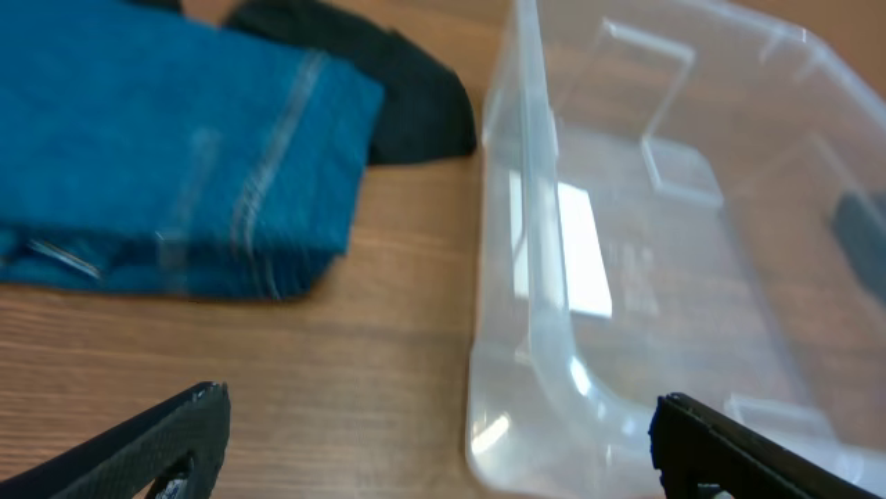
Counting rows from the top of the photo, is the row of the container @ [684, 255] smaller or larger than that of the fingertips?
smaller

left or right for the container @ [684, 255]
right

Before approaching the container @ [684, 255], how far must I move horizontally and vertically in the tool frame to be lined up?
right 19.7 centimeters / down 9.4 centimeters

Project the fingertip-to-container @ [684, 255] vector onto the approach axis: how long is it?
25.9 centimeters

